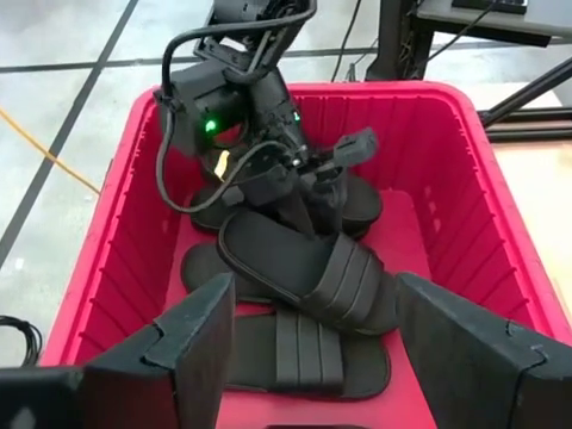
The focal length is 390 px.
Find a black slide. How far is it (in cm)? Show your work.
Pixel: (298, 359)
Endpoints: (306, 396), (315, 322)
Size in pixels = sqrt((315 - 306)**2 + (396 - 322)**2) = 75 px
Real size ~ 8.3 cm
Depth = focal length * real size / size in pixels = 390 * 8.3 / 75 = 43.2 cm
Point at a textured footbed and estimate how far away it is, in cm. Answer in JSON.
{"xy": [365, 355], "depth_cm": 47.4}
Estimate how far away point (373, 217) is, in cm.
53.8
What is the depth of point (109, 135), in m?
2.14
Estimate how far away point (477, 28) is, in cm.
87.3
